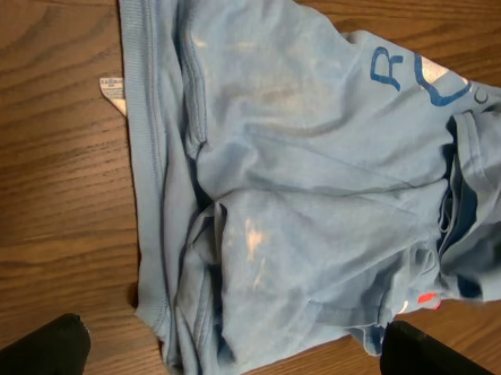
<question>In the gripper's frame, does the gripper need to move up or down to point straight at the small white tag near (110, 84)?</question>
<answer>up</answer>
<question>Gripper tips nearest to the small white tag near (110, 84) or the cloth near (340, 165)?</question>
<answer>small white tag</answer>
